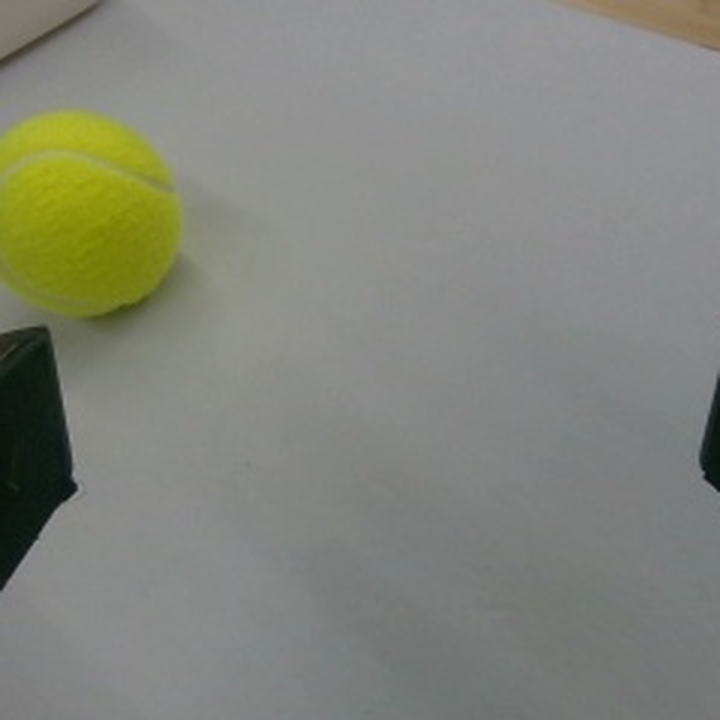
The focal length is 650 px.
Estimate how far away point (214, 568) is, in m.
0.184
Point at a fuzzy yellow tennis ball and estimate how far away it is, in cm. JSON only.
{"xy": [76, 202], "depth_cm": 19.4}
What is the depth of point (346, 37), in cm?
34.8
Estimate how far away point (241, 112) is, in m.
0.312
